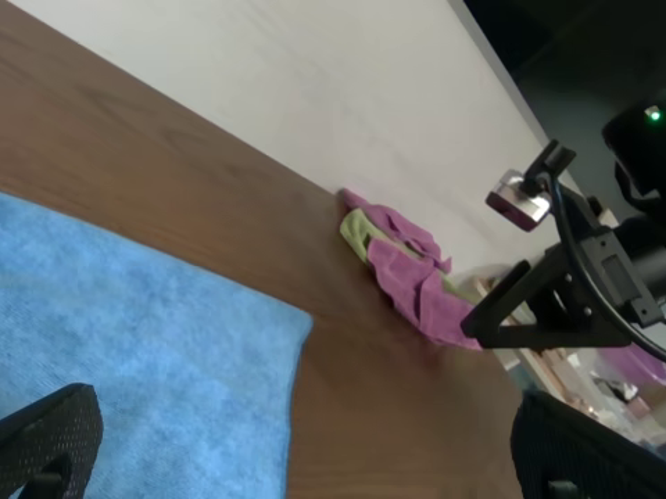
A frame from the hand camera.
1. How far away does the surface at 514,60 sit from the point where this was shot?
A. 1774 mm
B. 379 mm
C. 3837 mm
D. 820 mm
D
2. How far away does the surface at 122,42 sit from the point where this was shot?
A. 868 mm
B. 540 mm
B
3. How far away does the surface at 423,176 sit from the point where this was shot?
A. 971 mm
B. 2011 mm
A
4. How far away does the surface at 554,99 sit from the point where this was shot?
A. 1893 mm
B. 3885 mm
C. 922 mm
C
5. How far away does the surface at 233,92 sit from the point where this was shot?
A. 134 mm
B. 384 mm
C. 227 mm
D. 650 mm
D
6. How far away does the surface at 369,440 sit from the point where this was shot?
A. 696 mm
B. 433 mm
B
